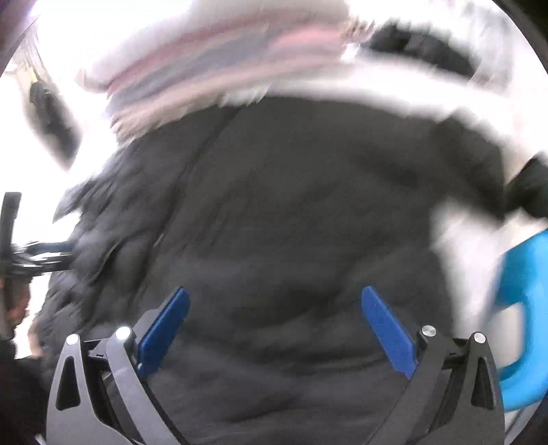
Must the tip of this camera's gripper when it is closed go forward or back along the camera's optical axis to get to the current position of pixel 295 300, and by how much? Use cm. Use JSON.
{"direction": "forward", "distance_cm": 3.9}

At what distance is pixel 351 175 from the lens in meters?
0.226

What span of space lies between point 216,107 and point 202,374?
1.747ft

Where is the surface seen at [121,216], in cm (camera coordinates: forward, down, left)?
(28.6, -2.3, 25.7)

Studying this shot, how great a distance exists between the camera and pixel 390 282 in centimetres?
15.9

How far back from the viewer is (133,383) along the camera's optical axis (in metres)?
0.041

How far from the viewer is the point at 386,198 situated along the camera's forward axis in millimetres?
203

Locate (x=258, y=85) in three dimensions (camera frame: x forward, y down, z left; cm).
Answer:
(56.1, -46.1, 5.4)

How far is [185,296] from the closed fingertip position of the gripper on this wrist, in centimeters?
5.6

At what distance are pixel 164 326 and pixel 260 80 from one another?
710mm

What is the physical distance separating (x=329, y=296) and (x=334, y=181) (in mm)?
128

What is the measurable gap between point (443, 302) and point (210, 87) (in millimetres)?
763

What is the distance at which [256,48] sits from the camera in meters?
0.486

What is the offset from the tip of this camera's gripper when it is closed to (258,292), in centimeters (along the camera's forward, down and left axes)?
(4.8, 1.7, 1.6)

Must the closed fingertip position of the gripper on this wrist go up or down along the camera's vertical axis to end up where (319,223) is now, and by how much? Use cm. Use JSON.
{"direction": "up", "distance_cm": 4.3}

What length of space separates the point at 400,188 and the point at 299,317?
0.175 m

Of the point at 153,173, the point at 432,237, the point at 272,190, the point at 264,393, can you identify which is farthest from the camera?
the point at 153,173

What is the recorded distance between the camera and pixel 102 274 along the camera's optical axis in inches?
8.64

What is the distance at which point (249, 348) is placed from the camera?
15.0 centimetres

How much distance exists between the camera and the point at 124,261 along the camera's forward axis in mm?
232

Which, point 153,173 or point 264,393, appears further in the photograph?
point 153,173

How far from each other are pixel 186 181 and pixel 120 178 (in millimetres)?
190

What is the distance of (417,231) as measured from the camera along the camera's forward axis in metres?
0.182

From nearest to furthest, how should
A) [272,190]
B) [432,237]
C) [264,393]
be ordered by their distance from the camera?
[264,393] → [432,237] → [272,190]

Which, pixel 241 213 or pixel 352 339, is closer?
pixel 352 339

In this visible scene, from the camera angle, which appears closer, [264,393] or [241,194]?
[264,393]

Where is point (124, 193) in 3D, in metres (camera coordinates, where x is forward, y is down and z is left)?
(0.311, -0.066, 0.275)
